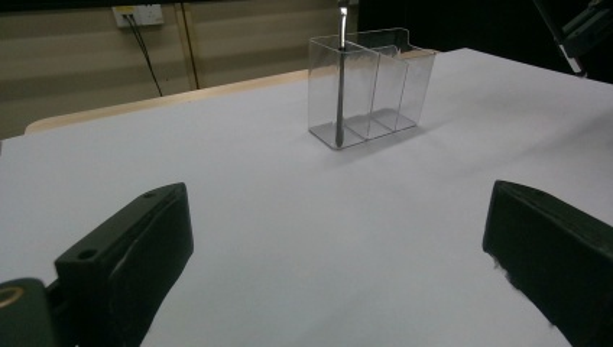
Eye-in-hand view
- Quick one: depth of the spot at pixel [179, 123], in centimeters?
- 37 centimeters
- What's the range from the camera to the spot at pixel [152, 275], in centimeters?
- 7 centimeters
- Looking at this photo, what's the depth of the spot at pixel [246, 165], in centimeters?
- 31 centimeters
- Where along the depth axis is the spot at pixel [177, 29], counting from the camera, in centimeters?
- 131 centimeters
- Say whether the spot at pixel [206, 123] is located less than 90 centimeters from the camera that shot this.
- yes
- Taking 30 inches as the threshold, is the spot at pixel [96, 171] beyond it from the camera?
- no
